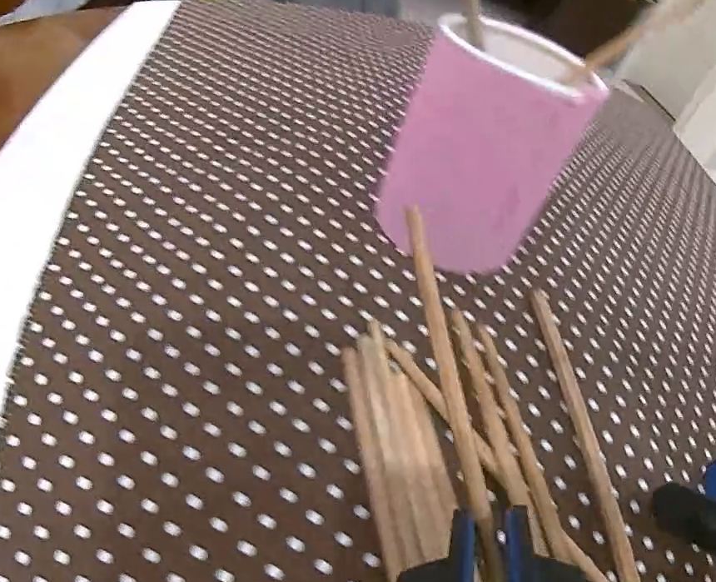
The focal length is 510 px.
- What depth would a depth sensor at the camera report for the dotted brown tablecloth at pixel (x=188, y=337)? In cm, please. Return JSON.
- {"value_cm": 18.7}
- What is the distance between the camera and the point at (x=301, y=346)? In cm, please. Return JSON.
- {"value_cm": 19.4}
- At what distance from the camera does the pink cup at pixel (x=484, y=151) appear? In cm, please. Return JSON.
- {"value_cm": 20.6}
